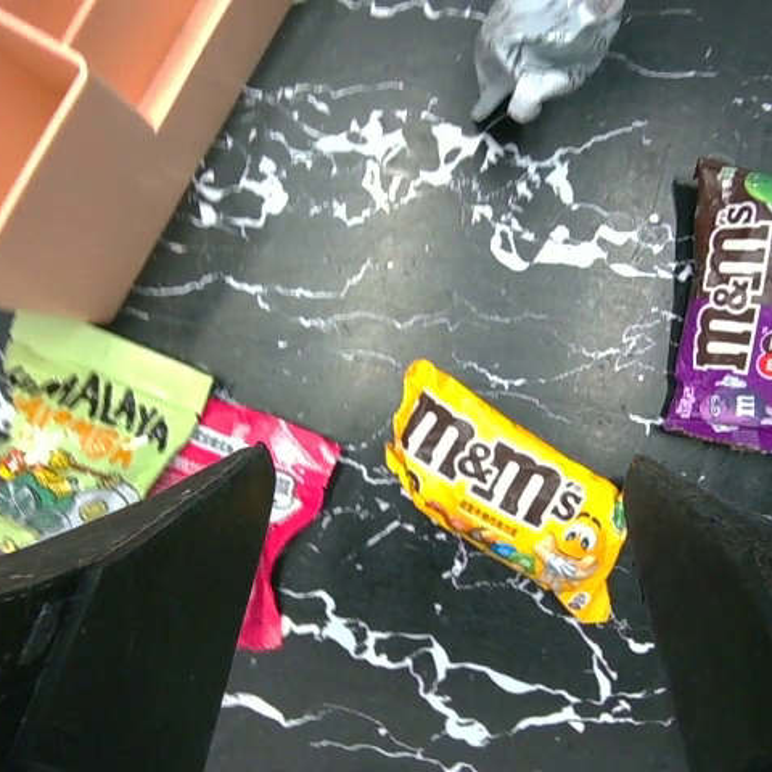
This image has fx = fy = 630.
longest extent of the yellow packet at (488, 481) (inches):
4
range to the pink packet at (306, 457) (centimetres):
26
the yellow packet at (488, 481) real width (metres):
0.05
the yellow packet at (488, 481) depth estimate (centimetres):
26
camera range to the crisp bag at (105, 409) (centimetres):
26
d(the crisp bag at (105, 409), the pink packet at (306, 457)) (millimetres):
87
